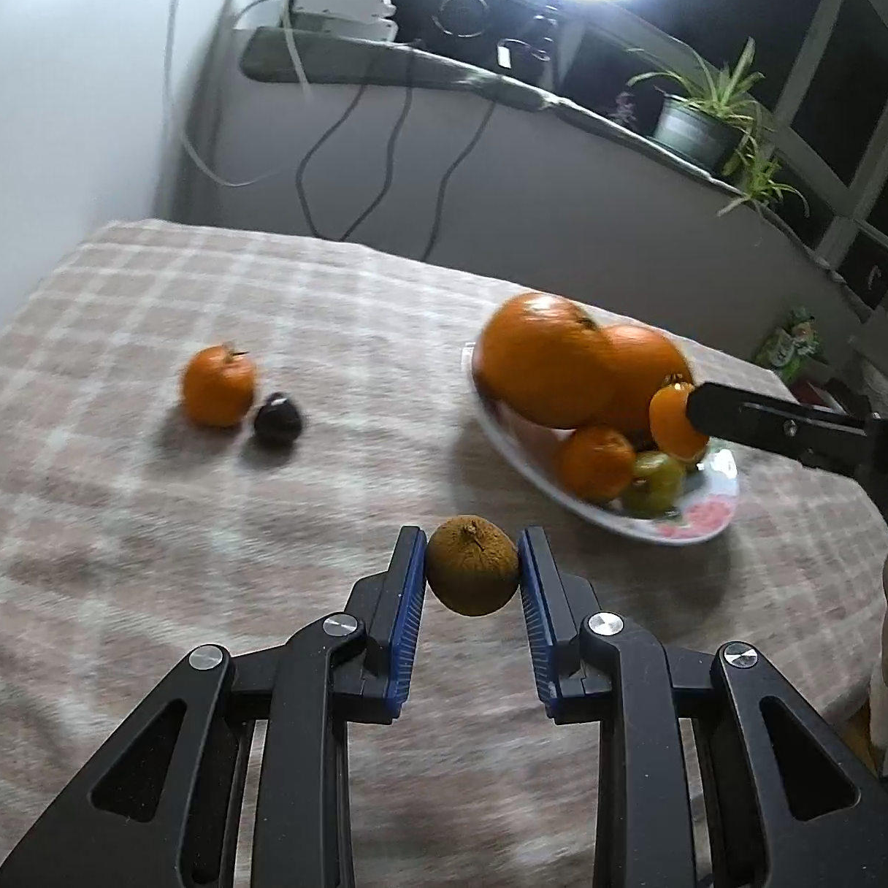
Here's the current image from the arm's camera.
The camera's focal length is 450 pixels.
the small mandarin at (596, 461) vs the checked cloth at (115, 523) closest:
The checked cloth.
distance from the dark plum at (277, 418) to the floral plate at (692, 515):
208 millimetres.
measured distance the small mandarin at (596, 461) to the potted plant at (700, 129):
733 millimetres.
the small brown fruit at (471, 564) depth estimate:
107 millimetres.
